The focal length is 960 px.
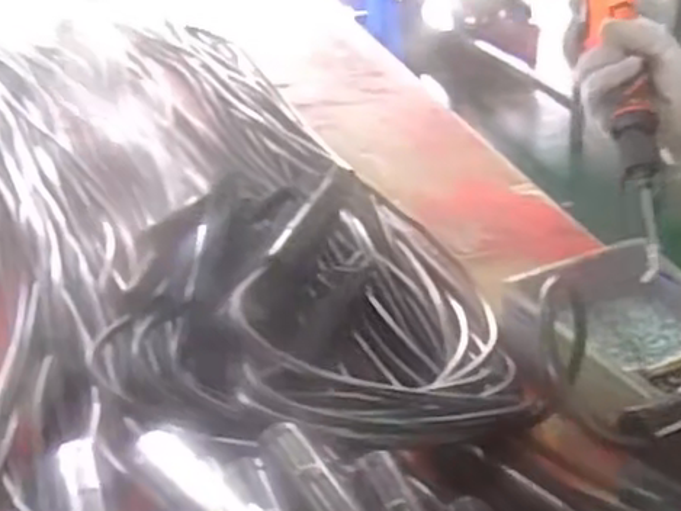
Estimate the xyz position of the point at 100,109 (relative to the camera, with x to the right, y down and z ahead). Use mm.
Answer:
(-356, -217, 1429)

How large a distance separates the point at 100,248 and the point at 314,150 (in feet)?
1.117

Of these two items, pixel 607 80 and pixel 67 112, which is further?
pixel 67 112

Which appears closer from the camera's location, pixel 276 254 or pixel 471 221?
pixel 276 254

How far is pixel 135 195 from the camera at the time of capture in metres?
1.143

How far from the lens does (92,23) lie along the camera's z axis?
186.2 cm

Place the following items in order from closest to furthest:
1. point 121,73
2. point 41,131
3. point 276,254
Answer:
1. point 276,254
2. point 41,131
3. point 121,73

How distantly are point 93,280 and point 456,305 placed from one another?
0.346 metres

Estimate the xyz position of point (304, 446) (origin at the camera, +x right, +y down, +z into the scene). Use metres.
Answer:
(-0.020, 0.104, 0.525)

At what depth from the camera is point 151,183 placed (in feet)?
3.850

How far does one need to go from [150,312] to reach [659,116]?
45.7cm

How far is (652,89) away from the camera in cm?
80.4

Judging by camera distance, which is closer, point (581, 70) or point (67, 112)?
point (581, 70)

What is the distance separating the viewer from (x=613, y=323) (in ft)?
2.763

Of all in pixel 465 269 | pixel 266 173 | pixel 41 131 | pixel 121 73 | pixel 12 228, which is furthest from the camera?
pixel 121 73

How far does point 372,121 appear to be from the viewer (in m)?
1.388

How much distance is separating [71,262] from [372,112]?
59.3 centimetres

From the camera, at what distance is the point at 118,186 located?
1173 millimetres

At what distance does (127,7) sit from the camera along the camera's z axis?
196.8 centimetres

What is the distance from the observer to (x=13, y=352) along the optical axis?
82.0 centimetres

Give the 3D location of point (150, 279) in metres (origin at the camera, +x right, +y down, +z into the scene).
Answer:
(-0.164, 0.021, 0.828)

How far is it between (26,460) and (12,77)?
1.013 meters

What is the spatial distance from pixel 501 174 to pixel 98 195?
493 millimetres
